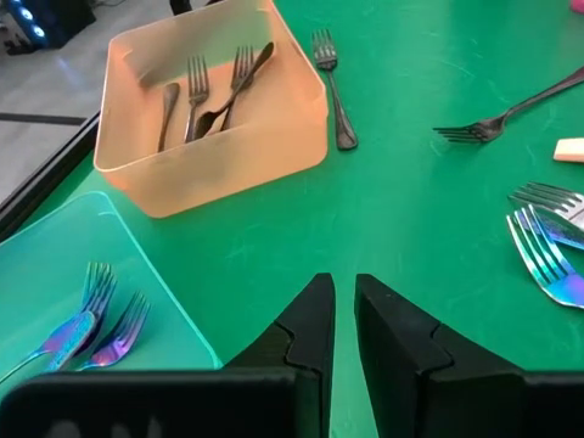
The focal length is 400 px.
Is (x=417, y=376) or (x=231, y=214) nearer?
(x=417, y=376)

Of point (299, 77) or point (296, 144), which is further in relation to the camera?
point (299, 77)

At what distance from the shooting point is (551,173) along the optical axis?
0.286m

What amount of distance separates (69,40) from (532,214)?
352.9 cm

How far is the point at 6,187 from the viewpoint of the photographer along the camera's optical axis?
1929 mm

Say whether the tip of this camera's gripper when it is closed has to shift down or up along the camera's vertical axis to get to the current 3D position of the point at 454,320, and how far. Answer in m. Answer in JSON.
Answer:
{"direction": "down", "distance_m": 0.041}

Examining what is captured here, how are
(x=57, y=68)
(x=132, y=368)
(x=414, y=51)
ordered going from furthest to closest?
1. (x=57, y=68)
2. (x=414, y=51)
3. (x=132, y=368)

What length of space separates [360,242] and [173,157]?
0.488ft

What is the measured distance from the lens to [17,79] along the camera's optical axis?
8.945 ft

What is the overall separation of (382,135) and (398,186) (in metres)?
0.065

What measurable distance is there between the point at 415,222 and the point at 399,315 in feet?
0.717

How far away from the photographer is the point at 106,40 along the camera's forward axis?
9.267 feet

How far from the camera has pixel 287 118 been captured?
29.7 centimetres

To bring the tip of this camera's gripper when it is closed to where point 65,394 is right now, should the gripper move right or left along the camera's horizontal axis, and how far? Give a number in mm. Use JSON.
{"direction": "left", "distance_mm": 35}

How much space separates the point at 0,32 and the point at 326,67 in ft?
12.026

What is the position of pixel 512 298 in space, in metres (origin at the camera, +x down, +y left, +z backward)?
(0.048, -0.134, -0.233)

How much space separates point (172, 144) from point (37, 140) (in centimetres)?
216.8

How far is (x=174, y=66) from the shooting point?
471mm

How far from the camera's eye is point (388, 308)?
8.1 cm

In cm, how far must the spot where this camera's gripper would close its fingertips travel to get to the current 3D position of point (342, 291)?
15.6

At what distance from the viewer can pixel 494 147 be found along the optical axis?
31.5 cm

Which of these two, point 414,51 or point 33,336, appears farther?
point 414,51

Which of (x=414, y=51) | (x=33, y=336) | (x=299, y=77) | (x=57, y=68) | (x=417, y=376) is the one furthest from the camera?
(x=57, y=68)

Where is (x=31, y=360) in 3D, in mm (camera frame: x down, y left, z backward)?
(96, 175, -269)

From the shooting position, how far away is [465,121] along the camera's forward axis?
13.47 inches

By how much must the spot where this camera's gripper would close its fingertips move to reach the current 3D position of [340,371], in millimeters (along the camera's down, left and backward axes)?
(69, -14, -118)

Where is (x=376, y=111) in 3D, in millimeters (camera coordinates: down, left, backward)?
(-103, -81, -375)
